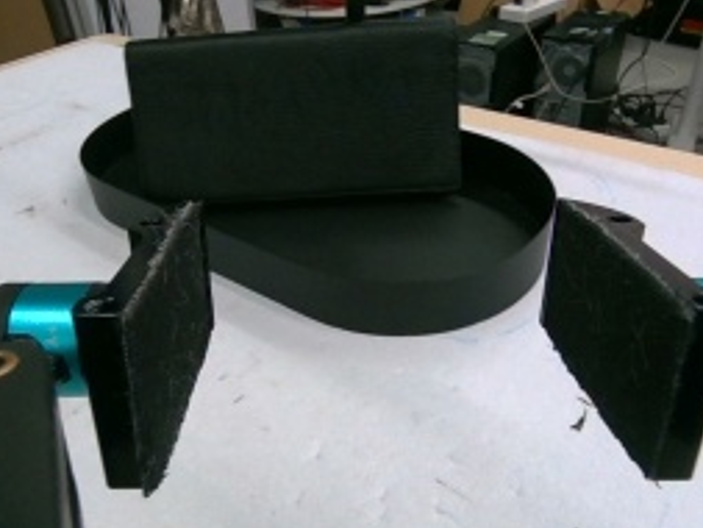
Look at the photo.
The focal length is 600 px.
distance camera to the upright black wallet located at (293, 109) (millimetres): 338
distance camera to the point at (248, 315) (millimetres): 278
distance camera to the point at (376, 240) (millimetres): 324
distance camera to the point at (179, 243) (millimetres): 96
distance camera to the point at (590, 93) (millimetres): 1674
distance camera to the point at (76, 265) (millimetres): 319
